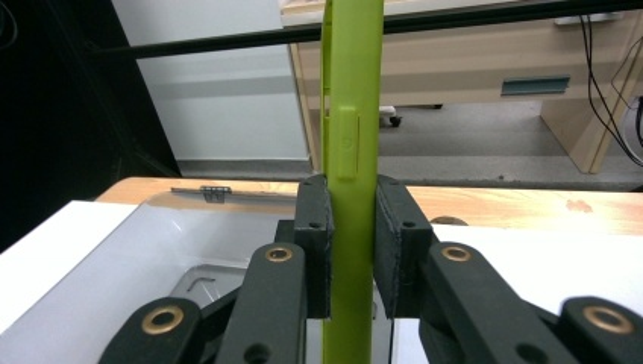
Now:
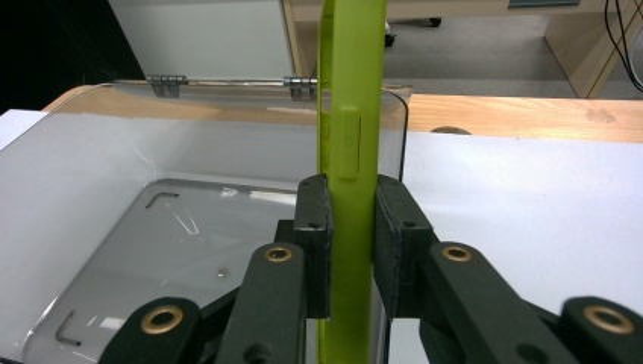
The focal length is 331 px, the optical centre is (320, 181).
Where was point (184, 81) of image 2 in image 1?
[228, 190]
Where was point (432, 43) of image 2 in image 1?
[436, 123]
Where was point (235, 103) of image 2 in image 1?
[268, 208]
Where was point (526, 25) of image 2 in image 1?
[523, 105]
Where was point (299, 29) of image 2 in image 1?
[313, 116]
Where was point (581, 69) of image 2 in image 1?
[579, 145]
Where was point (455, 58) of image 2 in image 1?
[459, 136]
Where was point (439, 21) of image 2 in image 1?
[441, 105]
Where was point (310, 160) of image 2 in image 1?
hidden
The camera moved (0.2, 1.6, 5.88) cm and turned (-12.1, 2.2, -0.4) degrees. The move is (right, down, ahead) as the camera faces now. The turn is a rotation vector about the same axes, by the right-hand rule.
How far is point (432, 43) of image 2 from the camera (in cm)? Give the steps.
Same point in image 1: (436, 123)
Lens distortion: small
With the camera's turn undone = (436, 123) rotated by (12.1, -2.2, 0.4) degrees = (429, 49)
Parallax in y = 49 - 43 = 6 px, too small to triangulate
Estimated depth ≈ 172.7 cm
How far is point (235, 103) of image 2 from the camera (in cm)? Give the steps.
Same point in image 1: (268, 208)
Lens distortion: small
With the camera's turn undone = (268, 208) rotated by (12.1, -2.2, 0.4) degrees = (255, 137)
Parallax in y = 137 - 103 = 34 px
Pixels from centre = 137 - 181 = -44 px
Depth = (focal length * move down - pixels from centre * move ahead) / parallax = (331 * 1.6 - (-44) * 5.88) / 34 = (529.6 - (-258.72)) / 34 = 788.32 / 34 = 23.2 cm
